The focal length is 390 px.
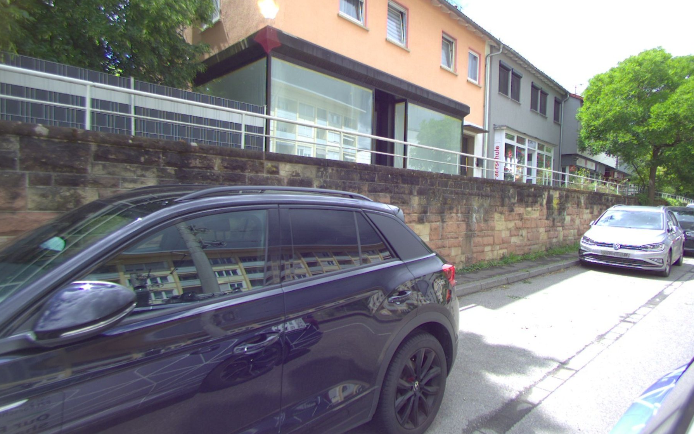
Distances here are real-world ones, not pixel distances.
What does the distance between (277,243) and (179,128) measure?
14.2 ft

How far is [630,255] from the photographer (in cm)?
890

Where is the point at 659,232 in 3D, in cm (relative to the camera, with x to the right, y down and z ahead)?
(708, 34, 890)

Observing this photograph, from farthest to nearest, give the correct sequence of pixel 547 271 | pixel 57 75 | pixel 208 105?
pixel 547 271 > pixel 208 105 > pixel 57 75

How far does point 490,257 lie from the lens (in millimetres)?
8508

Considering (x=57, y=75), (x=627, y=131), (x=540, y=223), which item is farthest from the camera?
(x=627, y=131)

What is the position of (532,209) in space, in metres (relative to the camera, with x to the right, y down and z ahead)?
(4.64, -0.19, 9.78)

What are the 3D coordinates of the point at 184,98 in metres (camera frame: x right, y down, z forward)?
(-1.75, -1.22, 4.07)

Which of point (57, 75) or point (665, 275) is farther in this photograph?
point (665, 275)

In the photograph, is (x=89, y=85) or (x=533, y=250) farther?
(x=533, y=250)

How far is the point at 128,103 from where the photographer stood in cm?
608

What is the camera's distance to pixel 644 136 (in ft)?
61.2

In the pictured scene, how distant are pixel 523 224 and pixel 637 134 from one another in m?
10.8

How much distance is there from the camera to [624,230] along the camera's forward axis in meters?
9.24

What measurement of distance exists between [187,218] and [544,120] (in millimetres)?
22886

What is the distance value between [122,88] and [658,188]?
26.6m

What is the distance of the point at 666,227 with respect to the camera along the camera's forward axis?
9.19 metres

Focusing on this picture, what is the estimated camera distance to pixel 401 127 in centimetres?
1156

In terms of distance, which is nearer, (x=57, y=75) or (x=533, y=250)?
(x=57, y=75)

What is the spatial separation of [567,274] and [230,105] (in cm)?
769

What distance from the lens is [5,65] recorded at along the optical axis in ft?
10.1

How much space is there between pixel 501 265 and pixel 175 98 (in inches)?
276

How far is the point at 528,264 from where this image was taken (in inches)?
347
